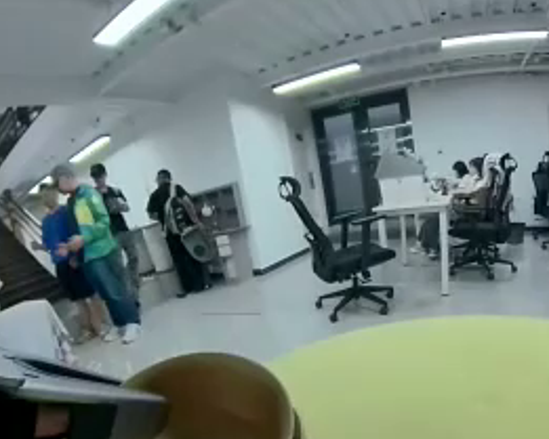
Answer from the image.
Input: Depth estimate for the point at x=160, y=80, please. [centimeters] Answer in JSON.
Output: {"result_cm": 470.3}
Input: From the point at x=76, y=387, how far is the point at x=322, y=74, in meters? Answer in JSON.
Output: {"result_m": 5.031}
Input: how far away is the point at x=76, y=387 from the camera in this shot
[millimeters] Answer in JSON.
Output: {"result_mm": 123}
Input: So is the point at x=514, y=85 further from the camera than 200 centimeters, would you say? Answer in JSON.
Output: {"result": true}
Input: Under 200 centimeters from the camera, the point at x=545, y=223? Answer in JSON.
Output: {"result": false}
